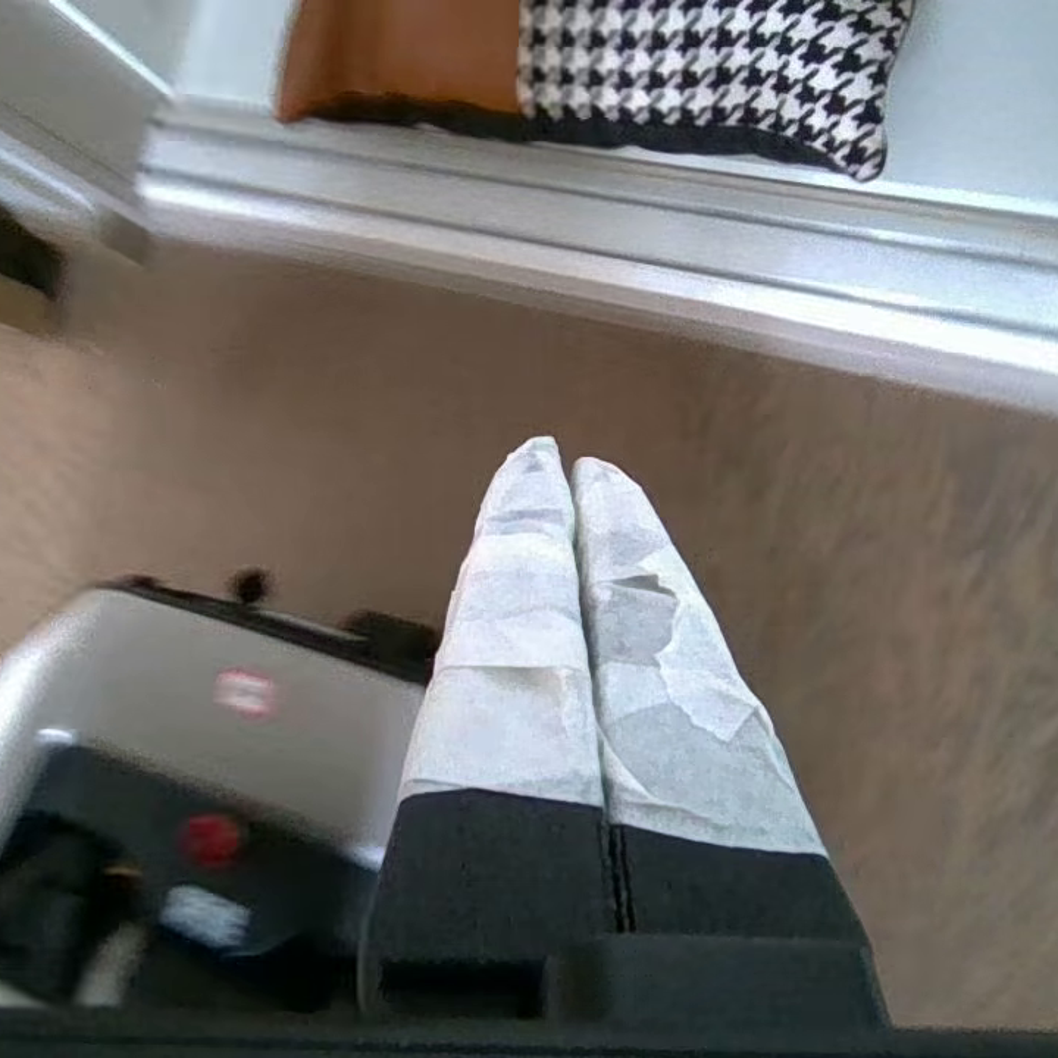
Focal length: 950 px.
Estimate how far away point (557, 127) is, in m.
0.628
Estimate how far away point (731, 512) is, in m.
0.712
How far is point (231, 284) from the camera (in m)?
0.874
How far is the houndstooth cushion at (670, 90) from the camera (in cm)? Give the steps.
Physical span ≈ 22.5 cm
Edge pixels: (517, 90), (885, 90)
Apparent span = 885 - 517 = 368 px
Distance from the camera = focal length * physical span / apparent span = 950 * 22.5 / 368 = 58.1 cm
